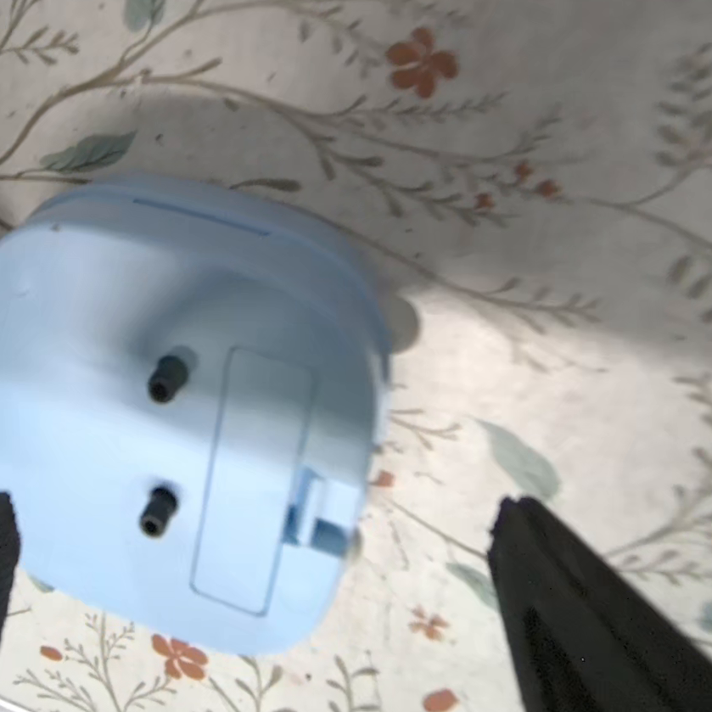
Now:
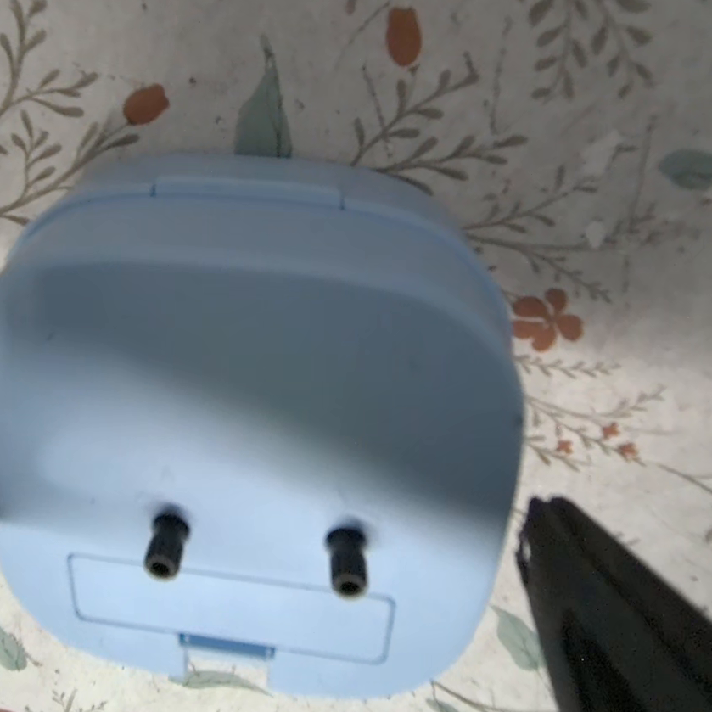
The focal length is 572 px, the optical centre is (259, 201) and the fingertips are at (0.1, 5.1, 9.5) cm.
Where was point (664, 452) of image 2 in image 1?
[586, 183]
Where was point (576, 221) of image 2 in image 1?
out of view
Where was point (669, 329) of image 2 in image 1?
[539, 40]
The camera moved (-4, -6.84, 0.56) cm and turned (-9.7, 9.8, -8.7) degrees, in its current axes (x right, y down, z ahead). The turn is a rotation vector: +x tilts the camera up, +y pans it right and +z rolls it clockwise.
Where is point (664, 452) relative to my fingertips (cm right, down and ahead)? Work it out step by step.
In image 1: (586, 183)
Lens distortion: small
Without the rotation = (586, 183) rotated by (9.7, -9.8, 8.7) degrees = (476, 130)
Parallax in y = 130 − 452 = -322 px
Pixels from centre = 130 − 201 = -71 px
Depth = (focal length × move down − pixels from centre × move ahead) ÷ parallax = (572 × (-6.84) − (-71) × 0.56) ÷ (-322) = (-3912.48 − (-39.76)) ÷ (-322) = -3872.72 ÷ (-322) = 12.0 cm
Right of the camera ≈ 8.5 cm
Down from the camera ≈ 4.9 cm
Offset = (right, down, depth) − fingertips = (8.5, 4.9, 12.0) − (0.1, 5.1, 9.5) = (8.4, -0.2, 2.5) cm
Between the fingers? no
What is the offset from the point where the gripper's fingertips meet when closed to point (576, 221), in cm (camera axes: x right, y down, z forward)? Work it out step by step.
In image 1: out of view, so can't triangulate
Depth by eye ≈ 11.0 cm
Right of the camera = (x − centre x) × depth ÷ focal length = (576 − 259) × 11.0 ÷ 572 = 6.1 cm
Down from the camera = (y − centre y) × depth ÷ focal length = (221 − 201) × 11.0 ÷ 572 = 0.4 cm
Offset = (right, down, depth) − fingertips = (6.1, 0.4, 11.0) − (0.1, 5.1, 9.5) = (6.0, -4.7, 1.5) cm
Between the fingers? no
